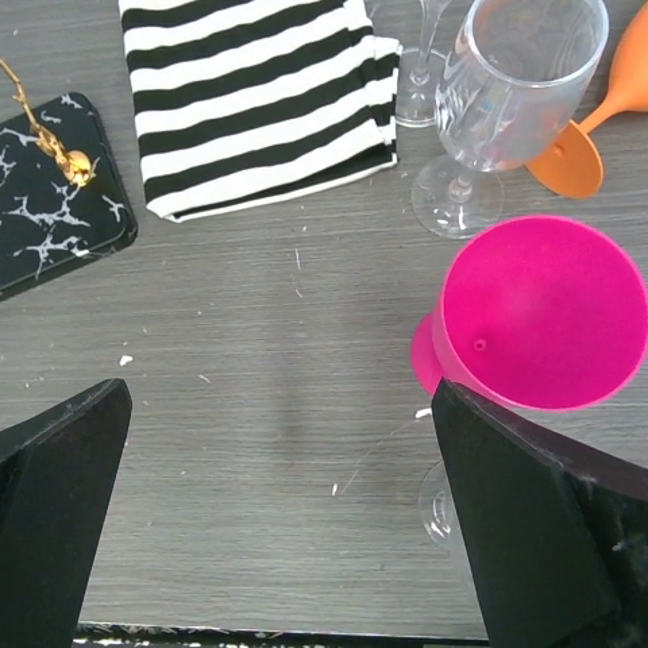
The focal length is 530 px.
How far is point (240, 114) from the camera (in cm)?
42.1
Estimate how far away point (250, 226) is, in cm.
41.4
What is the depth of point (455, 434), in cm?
13.3
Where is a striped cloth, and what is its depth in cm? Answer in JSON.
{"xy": [265, 97], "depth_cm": 42.2}
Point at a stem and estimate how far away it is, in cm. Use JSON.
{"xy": [424, 53], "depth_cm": 40.3}
